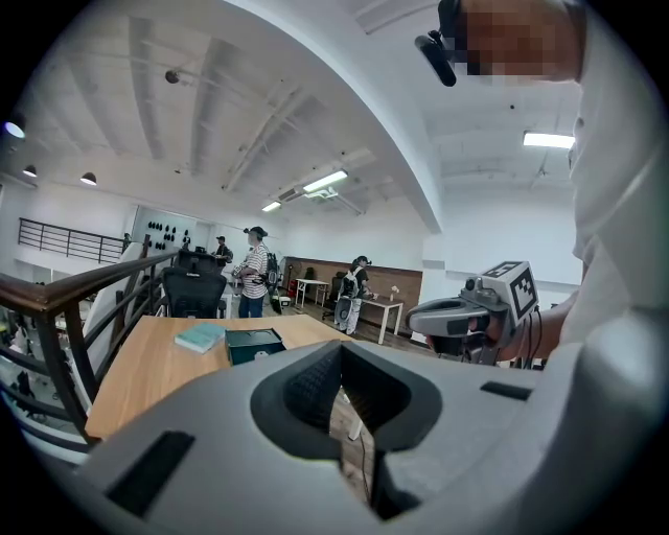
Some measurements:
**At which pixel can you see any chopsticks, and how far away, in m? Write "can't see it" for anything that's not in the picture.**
can't see it

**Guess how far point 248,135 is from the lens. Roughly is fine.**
2.4 meters or so.

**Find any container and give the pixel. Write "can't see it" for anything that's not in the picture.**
254,345

